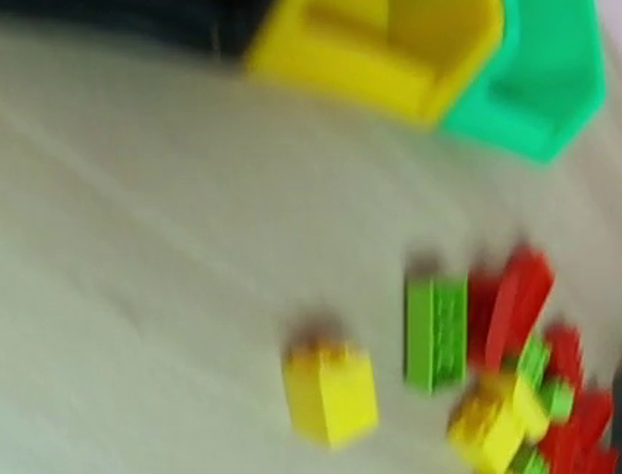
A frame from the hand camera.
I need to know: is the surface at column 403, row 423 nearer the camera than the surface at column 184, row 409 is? no
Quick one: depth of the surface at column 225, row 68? Depth: 288 mm.
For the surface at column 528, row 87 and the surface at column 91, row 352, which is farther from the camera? The surface at column 528, row 87 lies farther out.
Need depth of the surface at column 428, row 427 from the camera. It's 370 mm away.
